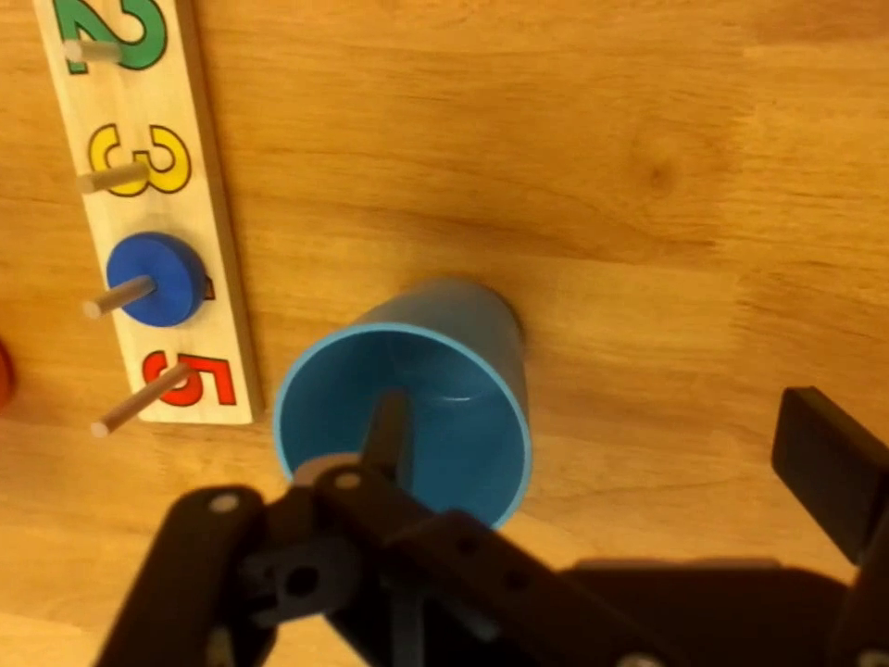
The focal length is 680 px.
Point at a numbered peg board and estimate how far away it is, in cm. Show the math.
Pixel: (162, 212)
Edge pixels: (88, 221), (225, 197)
Size in pixels = sqrt((225 - 88)^2 + (221 - 197)^2) = 139 px
True size ≈ 5.7 cm
Depth = focal length * true size / size in pixels = 680 * 5.7 / 139 = 27.9 cm
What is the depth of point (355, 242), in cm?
26.4
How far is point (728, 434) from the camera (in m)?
0.268
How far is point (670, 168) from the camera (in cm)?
23.5
